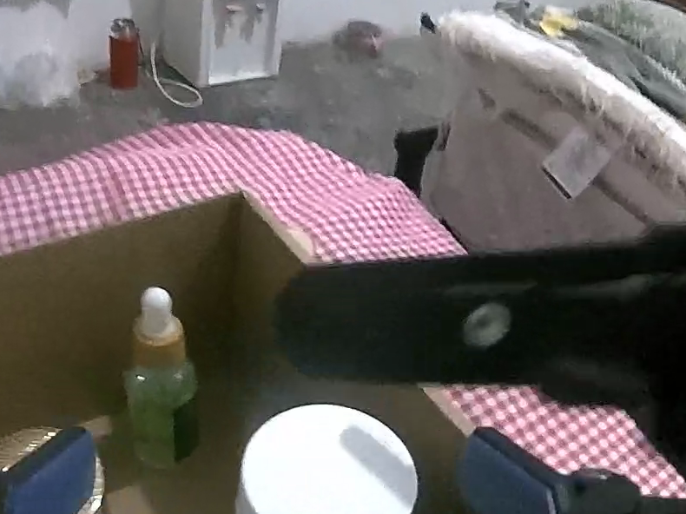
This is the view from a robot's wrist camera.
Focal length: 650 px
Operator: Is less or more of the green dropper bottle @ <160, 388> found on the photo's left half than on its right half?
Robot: more
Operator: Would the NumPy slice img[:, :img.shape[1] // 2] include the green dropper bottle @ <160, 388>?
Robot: yes
